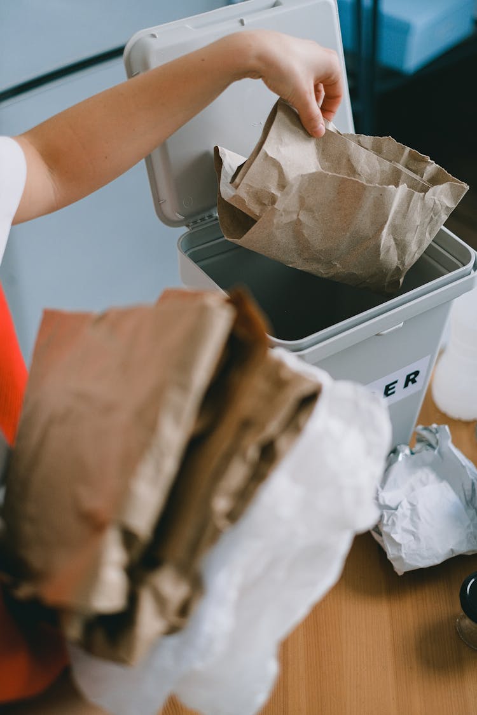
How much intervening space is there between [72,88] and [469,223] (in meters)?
1.13

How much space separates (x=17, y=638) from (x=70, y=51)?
993 mm

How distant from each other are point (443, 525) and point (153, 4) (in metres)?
0.98

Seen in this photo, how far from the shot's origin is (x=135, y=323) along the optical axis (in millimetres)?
342

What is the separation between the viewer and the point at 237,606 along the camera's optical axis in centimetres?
37

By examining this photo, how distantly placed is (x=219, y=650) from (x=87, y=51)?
3.43 ft

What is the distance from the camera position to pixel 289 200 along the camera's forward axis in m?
0.72

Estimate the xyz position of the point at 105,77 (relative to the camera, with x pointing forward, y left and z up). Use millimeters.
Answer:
(1156, 235, 494)

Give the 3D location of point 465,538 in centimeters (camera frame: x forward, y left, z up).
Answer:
(91, -31, -25)

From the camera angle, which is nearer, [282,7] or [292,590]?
[292,590]

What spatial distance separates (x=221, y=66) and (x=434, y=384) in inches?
28.4

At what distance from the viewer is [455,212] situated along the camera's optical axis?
1818 mm

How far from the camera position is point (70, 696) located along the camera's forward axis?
1.39ft

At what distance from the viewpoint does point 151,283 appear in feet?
4.87

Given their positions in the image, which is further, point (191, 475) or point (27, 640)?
point (27, 640)

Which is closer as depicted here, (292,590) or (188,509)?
(188,509)

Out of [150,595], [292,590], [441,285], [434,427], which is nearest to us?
[150,595]

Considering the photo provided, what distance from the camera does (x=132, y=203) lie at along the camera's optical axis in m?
1.32

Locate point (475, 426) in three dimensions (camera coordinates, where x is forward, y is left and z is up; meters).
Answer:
(1.11, -0.40, -0.12)

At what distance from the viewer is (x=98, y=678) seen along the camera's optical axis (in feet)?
1.24

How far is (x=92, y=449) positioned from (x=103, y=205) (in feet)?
3.42

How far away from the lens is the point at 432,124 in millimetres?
1931

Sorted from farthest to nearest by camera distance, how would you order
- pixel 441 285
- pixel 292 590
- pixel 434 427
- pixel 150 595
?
1. pixel 434 427
2. pixel 441 285
3. pixel 292 590
4. pixel 150 595
